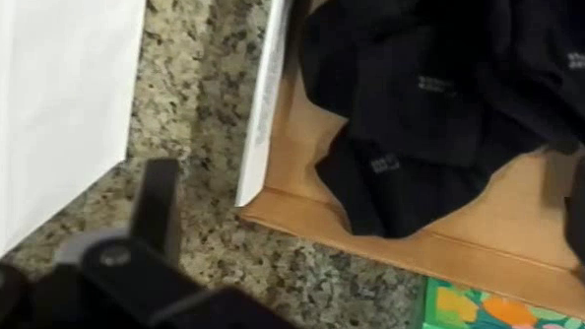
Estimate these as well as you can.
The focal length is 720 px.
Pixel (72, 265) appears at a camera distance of 4.5 in.
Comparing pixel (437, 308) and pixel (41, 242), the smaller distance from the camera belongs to pixel (437, 308).
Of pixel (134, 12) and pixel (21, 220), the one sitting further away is pixel (134, 12).
